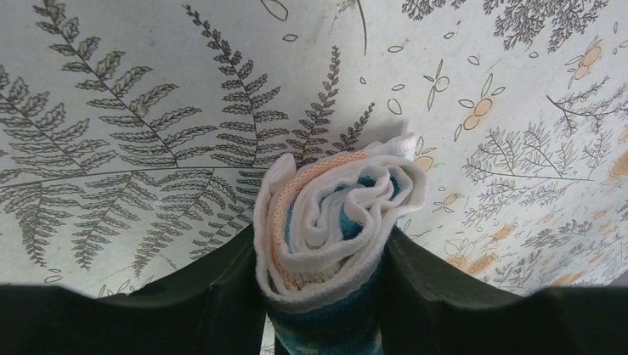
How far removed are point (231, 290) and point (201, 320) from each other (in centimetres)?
1.9

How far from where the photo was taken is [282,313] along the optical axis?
0.110 meters

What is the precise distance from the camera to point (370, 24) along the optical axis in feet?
0.362

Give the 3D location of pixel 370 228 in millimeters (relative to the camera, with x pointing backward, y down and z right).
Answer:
(-112, 16, 18)

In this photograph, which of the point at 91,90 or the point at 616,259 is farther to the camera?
the point at 616,259

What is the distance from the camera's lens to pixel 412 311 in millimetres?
78

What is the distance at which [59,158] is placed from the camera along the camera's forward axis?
0.334 ft

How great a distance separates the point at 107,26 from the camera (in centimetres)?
8.6

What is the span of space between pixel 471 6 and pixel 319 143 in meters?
0.070

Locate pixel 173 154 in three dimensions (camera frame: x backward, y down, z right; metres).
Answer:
(-0.114, -0.007, -0.043)

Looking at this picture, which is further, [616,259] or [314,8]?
[616,259]

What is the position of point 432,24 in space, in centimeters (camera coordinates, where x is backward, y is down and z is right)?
(-11.9, -5.1, 3.9)

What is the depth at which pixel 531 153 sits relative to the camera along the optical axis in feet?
0.654

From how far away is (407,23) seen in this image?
4.53 inches

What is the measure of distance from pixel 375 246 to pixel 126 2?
9.0 centimetres

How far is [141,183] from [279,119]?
48mm

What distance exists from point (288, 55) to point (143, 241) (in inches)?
3.28

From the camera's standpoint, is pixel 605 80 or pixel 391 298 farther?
pixel 605 80

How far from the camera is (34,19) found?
80mm

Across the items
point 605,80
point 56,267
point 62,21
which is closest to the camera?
point 62,21

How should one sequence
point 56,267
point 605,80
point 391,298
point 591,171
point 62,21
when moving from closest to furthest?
point 62,21 < point 391,298 < point 56,267 < point 605,80 < point 591,171

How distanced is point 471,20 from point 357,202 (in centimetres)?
7.5

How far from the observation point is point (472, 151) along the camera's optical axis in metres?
0.176
